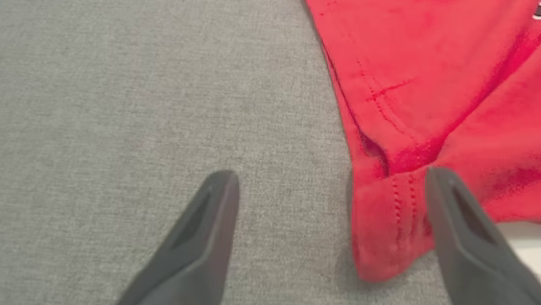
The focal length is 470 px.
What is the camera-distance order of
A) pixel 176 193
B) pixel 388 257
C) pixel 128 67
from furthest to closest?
1. pixel 128 67
2. pixel 176 193
3. pixel 388 257

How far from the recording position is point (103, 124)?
0.693 feet

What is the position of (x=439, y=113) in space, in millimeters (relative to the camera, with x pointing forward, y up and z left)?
(186, 15, -68)

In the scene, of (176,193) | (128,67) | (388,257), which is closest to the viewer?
(388,257)

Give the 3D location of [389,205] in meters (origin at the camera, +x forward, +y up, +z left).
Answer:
(0.148, -0.017, -0.037)

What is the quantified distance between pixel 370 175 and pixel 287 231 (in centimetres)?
3.8

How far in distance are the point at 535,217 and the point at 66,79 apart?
208 mm

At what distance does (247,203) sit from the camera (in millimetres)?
183

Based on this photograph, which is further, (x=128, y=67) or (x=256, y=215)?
(x=128, y=67)

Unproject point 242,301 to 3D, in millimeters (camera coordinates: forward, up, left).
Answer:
(164, -49, 9)

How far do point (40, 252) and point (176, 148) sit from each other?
0.194ft

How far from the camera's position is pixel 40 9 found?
27.4 cm

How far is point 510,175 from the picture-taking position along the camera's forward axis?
15.9 cm

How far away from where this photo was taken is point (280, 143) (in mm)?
200

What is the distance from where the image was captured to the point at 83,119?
0.699 feet

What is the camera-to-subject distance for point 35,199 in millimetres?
188

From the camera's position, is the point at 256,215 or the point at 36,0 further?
the point at 36,0

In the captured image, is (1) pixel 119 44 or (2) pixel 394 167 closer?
(2) pixel 394 167

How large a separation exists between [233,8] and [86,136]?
0.111 metres

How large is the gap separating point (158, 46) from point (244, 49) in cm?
4.3

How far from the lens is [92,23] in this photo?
0.262m

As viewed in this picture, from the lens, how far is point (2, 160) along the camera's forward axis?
200 mm
